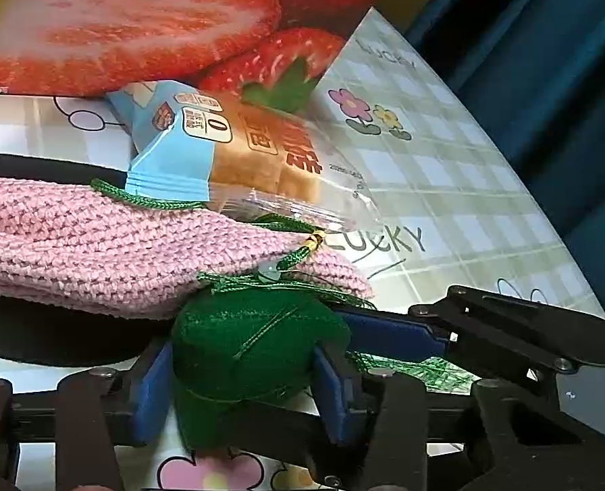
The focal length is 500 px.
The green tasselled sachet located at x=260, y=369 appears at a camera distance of 5.2 inches.
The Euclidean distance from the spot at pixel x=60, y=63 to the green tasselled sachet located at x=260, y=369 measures 6.5 inches.
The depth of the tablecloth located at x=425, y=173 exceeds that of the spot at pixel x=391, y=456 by 11.7 inches.
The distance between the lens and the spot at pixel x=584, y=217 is 21.2 inches.
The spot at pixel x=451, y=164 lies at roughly 16.1 inches from the camera.
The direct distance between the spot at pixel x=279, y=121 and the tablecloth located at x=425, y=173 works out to 7.1 inches.
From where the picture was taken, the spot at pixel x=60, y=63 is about 7.7 inches away.
